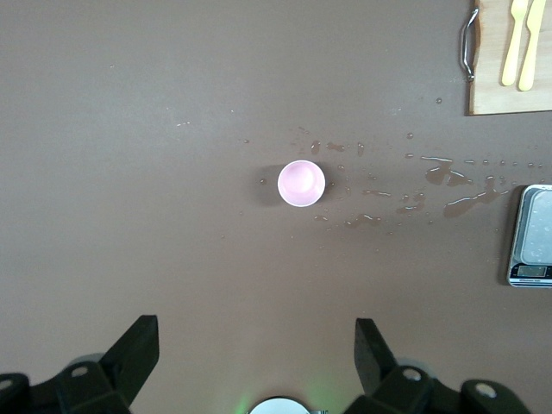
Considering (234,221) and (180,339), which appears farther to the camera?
(180,339)

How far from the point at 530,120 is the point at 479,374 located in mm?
535

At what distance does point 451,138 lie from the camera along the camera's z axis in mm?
615

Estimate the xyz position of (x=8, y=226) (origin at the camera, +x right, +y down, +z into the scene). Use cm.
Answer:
(-52.6, 3.1, 64.5)

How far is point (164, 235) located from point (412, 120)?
0.516 meters

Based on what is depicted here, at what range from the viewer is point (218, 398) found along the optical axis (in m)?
0.730

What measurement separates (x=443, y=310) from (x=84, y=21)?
86.7cm

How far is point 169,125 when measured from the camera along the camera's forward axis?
1.993ft

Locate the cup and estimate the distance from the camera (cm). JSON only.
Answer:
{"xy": [301, 183], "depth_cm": 59.1}

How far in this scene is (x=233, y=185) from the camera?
0.632 m

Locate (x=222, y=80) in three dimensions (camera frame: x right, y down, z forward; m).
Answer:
(-0.099, -0.231, 0.592)

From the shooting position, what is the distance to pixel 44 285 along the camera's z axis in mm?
671

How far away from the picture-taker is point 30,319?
0.687 meters

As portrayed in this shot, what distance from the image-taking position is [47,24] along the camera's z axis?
0.571 metres

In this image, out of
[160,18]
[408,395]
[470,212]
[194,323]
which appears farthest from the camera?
[194,323]

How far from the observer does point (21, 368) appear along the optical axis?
0.710 meters

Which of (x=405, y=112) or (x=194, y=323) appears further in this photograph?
(x=194, y=323)

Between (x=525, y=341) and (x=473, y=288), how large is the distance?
0.175 metres
